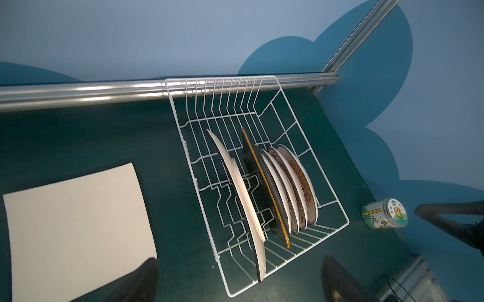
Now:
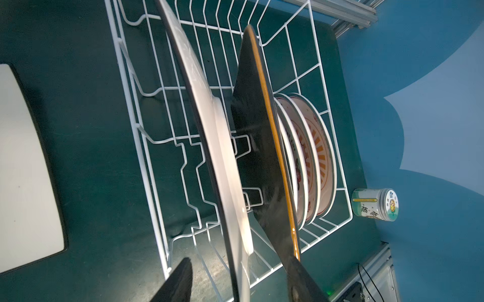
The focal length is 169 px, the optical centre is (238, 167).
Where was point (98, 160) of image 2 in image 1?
[170, 205]
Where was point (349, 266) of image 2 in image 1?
[375, 279]
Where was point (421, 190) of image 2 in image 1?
[425, 195]
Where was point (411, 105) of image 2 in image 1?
[385, 128]
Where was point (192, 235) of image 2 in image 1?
[229, 249]
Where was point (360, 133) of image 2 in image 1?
[356, 156]
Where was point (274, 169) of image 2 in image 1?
[265, 186]
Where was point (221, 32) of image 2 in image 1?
[231, 117]
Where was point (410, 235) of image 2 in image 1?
[436, 242]
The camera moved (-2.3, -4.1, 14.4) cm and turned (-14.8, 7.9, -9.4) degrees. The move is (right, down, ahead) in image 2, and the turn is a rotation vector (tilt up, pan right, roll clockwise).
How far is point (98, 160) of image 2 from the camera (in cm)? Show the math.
In image 1: (170, 205)
Lens distortion: small
With the camera's turn undone = (170, 205) rotated by (14.8, -7.9, 9.4) degrees = (140, 148)
Shift in x = 140 - 98 = 42 px
Pixels from centre = 140 - 238 = -98 px
Depth = (focal length * move right - pixels from centre * move ahead) / shift = (169 * (-2.3) - (-98) * 14.4) / 42 = (-388.7 - (-1411.2)) / 42 = 1022.5 / 42 = 24.3 cm
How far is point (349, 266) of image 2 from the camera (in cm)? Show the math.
In image 1: (375, 279)
Lens distortion: small, but non-square pixels can throw off triangulation
Depth by eye: about 49.3 cm
